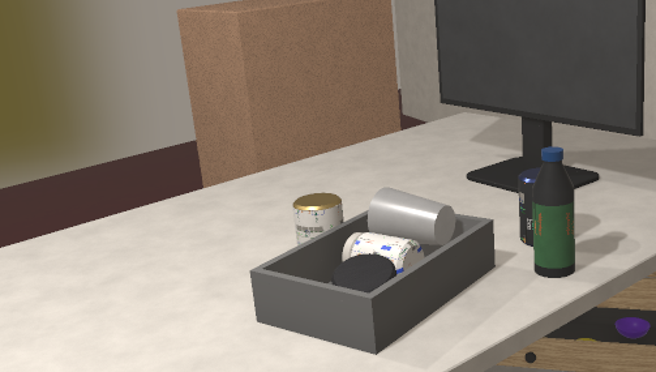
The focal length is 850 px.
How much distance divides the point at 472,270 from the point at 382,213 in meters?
0.154

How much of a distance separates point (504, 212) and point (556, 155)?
1.101 ft

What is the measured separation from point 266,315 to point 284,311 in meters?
0.037

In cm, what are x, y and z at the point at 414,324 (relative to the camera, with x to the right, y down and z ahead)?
(11.1, 17.8, 108.9)

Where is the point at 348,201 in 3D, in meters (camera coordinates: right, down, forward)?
(0.040, 0.030, 1.617)

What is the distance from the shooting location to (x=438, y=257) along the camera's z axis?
1118 mm

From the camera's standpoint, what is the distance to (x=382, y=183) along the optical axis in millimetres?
1708

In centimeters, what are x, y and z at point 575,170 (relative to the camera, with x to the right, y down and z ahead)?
(48.2, -3.1, 163.0)

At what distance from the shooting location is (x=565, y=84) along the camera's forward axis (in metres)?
1.508

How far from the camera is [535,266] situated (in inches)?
47.56

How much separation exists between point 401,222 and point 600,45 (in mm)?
504

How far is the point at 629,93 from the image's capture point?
1397 mm

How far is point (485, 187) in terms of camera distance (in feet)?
5.305

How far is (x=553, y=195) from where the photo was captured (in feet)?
3.775

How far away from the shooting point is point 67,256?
148.3cm

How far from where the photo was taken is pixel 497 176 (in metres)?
1.640
